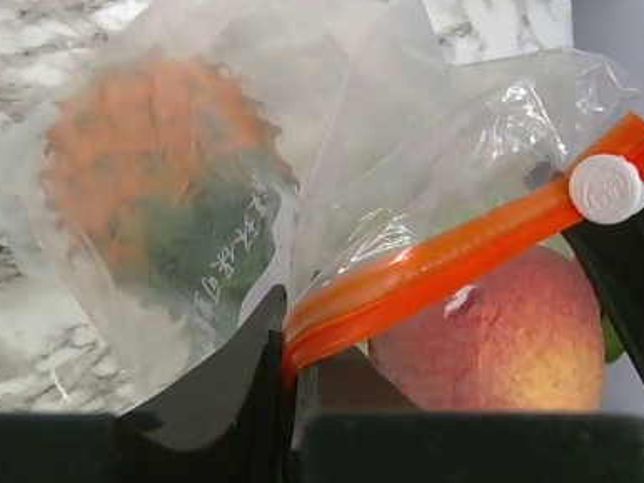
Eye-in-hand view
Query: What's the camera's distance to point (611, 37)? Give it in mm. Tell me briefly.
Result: Somewhere near 708 mm.
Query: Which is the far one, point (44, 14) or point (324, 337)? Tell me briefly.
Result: Point (44, 14) is further away.
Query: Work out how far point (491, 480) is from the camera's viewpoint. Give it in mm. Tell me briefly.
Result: It's 32 mm away.
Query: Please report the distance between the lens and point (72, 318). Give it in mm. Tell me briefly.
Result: 388 mm or so.
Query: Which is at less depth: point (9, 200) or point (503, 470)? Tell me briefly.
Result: Point (503, 470) is closest.
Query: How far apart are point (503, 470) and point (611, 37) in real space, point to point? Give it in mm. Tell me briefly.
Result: That's roughly 781 mm.
